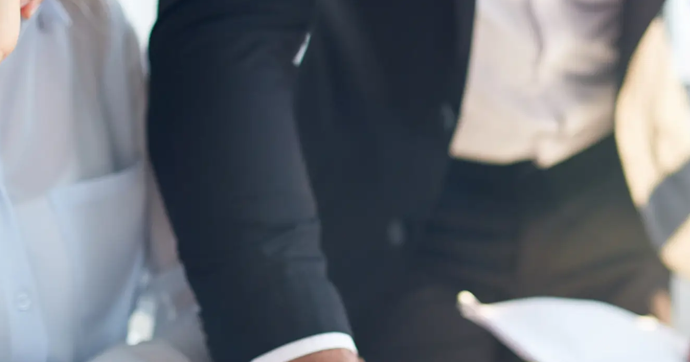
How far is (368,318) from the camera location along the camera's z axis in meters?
1.12

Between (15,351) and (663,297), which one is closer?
(15,351)

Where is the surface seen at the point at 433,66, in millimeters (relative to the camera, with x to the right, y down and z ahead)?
(106, -135, 1045)

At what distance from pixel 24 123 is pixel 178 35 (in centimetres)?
19

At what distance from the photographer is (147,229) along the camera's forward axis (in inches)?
40.9

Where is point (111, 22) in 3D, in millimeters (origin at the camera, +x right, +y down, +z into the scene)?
(-264, -181, 1060)

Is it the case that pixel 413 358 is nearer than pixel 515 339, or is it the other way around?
pixel 515 339

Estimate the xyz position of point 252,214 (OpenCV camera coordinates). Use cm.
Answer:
(-8, 3, 82)

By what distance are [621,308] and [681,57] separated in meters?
1.18

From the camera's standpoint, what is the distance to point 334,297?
803mm

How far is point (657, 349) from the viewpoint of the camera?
0.89 meters

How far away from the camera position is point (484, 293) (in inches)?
44.1

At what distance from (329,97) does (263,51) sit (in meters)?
0.22

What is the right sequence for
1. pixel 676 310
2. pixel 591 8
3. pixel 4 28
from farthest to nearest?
pixel 676 310 → pixel 591 8 → pixel 4 28

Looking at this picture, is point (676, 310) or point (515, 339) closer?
point (515, 339)

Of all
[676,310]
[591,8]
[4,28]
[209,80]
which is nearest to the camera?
[4,28]

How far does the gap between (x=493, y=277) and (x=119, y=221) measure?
0.46m

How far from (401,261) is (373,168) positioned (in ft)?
0.40

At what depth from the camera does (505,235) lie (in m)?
1.11

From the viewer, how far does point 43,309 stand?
925 millimetres

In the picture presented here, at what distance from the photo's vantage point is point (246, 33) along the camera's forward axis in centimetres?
90

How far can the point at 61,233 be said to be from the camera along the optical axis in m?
0.94

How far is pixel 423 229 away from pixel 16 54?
0.49m
